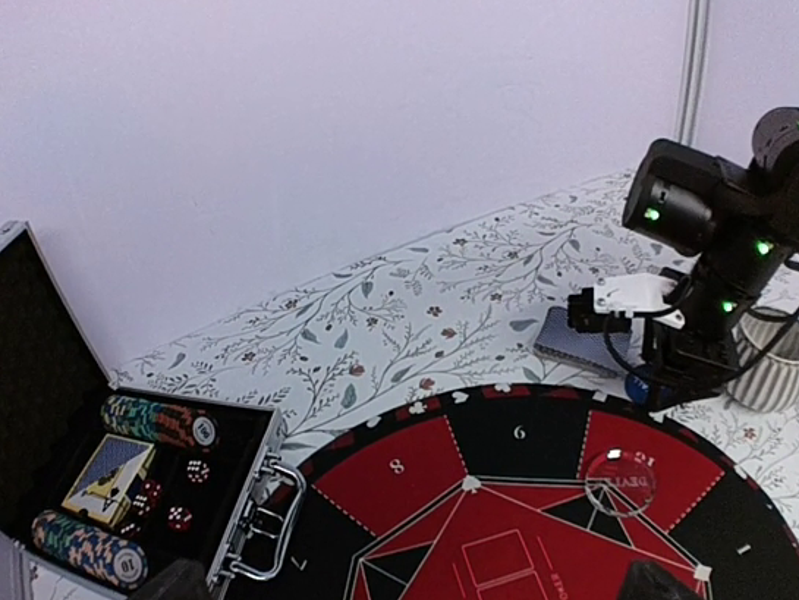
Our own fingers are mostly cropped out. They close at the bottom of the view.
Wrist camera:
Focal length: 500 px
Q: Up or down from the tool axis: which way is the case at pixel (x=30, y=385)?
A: down
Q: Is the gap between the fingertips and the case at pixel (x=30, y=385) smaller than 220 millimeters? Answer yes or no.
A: no
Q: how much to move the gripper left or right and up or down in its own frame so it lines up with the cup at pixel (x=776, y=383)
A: right 13.2 inches, down 4.3 inches
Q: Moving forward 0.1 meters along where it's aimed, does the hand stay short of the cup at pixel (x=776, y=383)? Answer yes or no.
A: yes
